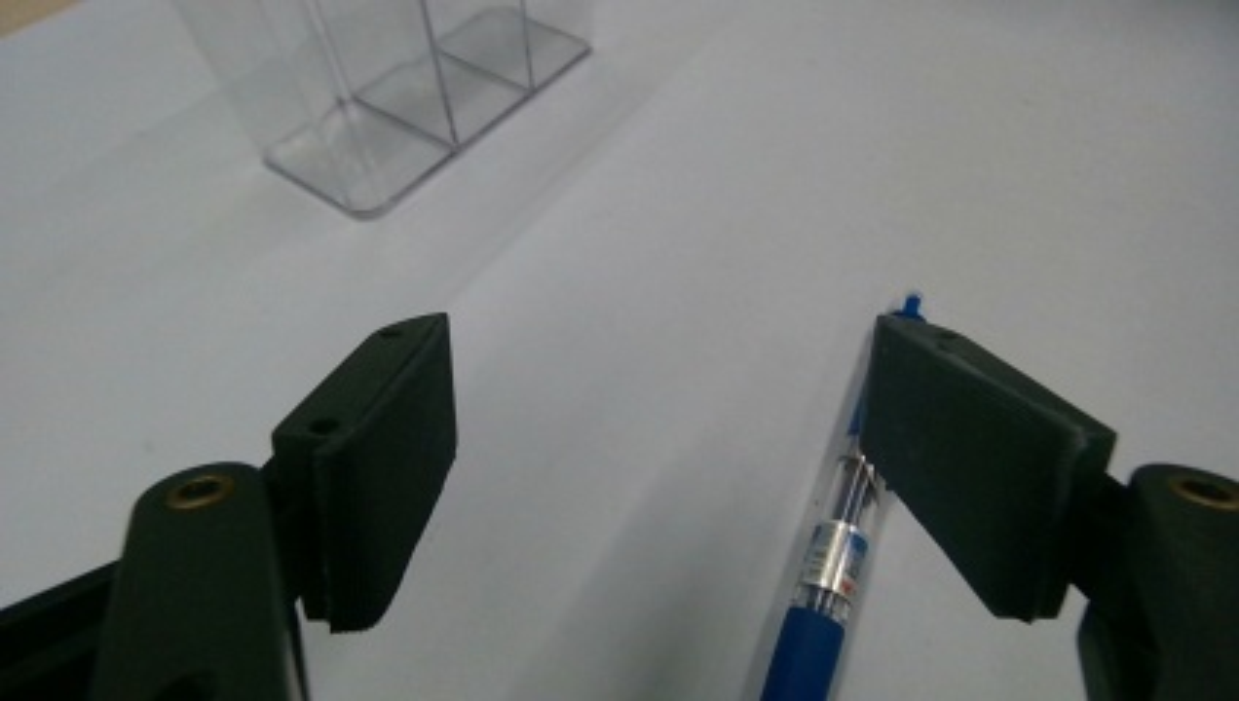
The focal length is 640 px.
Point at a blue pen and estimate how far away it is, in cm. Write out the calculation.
Pixel: (813, 635)
Edge pixels: (811, 547), (859, 561)
Apparent size = sqrt((859 - 811)**2 + (561 - 547)**2) = 50 px
True size ~ 1.1 cm
Distance from the camera = focal length * true size / apparent size = 640 * 1.1 / 50 = 14.1 cm
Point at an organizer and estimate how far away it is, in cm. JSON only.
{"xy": [366, 80], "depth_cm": 17.8}
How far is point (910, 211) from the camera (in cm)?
20.8
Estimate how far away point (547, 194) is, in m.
0.213
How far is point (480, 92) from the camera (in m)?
0.218
